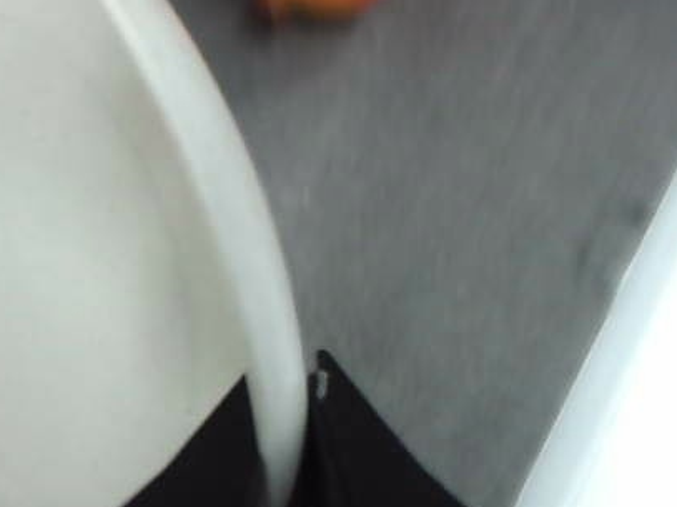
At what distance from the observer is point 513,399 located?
1.042 feet

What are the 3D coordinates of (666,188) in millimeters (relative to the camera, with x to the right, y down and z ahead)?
(136, -27, 323)

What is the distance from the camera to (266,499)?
102 mm

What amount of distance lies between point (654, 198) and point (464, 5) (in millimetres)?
117

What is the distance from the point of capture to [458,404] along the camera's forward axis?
0.319 m

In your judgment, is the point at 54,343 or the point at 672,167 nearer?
the point at 54,343

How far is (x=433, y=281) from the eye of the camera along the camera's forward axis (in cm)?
32.5

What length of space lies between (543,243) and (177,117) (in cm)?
26.0

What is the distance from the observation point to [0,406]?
194 mm

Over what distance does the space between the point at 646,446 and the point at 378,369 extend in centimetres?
10.7

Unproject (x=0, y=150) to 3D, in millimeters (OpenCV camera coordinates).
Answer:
(-73, -22, 158)

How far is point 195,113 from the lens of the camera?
8.8 cm

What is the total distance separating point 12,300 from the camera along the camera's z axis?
175 millimetres

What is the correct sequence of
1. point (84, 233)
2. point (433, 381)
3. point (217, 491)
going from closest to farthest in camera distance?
1. point (217, 491)
2. point (84, 233)
3. point (433, 381)

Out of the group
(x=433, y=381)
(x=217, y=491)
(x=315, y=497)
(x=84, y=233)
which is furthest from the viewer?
(x=433, y=381)

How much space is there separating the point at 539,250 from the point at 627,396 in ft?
0.217

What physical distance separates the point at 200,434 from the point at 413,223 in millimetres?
238

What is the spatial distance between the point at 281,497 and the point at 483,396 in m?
0.227

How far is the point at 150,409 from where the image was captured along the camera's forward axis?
0.156m

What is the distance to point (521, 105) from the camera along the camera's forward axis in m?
0.332

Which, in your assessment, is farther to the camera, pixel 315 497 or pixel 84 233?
pixel 84 233

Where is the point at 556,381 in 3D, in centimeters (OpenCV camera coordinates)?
(8.8, 5.1, 31.7)

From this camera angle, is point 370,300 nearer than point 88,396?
No
